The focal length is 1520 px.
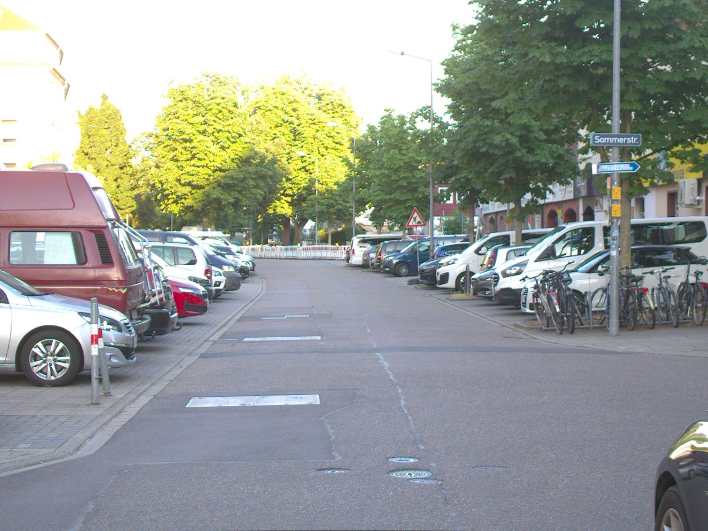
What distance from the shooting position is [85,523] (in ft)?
27.2

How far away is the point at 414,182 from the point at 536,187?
122 feet

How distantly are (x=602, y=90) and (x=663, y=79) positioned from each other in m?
1.20

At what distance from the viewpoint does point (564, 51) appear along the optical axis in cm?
2625

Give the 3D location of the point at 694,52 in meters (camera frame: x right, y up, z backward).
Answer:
(5.82, 3.62, -26.01)

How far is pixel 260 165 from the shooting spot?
2914 inches

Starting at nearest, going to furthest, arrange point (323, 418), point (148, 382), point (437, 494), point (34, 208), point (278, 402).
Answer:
point (437, 494)
point (323, 418)
point (278, 402)
point (148, 382)
point (34, 208)

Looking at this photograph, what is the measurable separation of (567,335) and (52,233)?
33.5 feet

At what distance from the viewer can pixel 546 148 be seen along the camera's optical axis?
4266cm

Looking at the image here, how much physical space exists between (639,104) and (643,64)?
72 cm

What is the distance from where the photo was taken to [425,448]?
11336 mm

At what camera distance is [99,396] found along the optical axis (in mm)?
15406

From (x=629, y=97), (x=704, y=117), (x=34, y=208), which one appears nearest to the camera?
(x=34, y=208)

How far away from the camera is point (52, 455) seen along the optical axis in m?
11.1

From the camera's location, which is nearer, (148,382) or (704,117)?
(148,382)

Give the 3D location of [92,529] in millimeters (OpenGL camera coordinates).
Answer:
(-1407, -1413, -8141)

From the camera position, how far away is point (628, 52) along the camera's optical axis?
24.4 metres

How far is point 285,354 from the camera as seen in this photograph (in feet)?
69.4

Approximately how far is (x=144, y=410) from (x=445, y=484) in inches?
210

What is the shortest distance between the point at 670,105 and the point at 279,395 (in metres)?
16.1

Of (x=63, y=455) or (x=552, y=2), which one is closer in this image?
(x=63, y=455)

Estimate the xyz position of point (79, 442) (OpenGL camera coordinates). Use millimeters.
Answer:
(-2137, -1369, -11799)

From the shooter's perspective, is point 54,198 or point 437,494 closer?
point 437,494
